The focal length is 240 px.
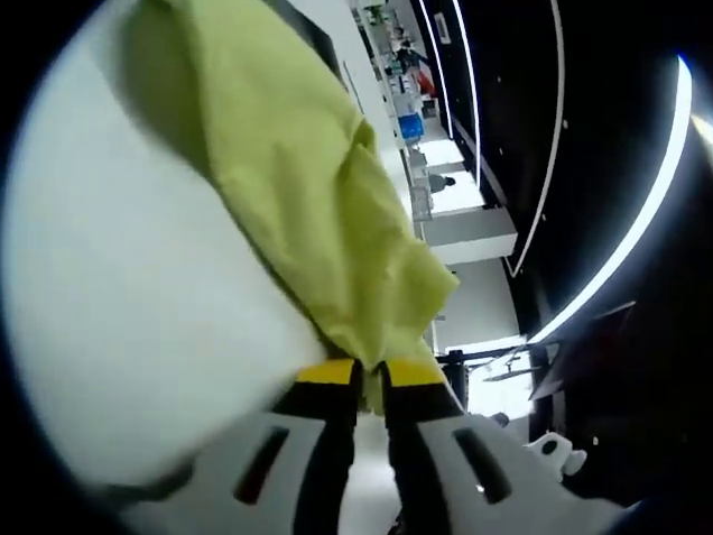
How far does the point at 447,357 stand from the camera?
0.88 m

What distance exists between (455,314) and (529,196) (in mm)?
2865

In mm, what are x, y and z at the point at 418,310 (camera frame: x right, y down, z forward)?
(34, 24, 126)

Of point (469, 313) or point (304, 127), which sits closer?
point (304, 127)

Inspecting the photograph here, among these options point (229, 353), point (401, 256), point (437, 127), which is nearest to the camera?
point (229, 353)

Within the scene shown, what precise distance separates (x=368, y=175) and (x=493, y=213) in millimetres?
5080

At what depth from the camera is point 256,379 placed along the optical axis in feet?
0.21

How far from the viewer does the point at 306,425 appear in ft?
0.21

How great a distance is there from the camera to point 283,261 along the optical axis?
0.09 m

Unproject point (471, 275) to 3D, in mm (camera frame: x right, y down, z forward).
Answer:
(2649, 195, 5007)

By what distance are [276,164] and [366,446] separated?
18.0 centimetres

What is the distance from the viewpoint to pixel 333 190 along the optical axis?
108 millimetres

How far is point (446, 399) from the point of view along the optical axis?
7.5cm

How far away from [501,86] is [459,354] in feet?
14.70

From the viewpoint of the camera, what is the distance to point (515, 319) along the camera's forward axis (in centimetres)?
422.4

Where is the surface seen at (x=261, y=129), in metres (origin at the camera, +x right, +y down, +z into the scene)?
(-0.036, -0.050, 0.071)

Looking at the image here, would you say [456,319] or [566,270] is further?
[456,319]

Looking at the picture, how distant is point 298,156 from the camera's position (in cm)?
8.4

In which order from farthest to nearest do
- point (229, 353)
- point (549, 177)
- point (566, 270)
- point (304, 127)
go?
point (566, 270)
point (549, 177)
point (304, 127)
point (229, 353)

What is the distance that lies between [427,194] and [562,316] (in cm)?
256.2

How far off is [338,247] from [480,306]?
5.33 metres

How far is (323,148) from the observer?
3.80 inches
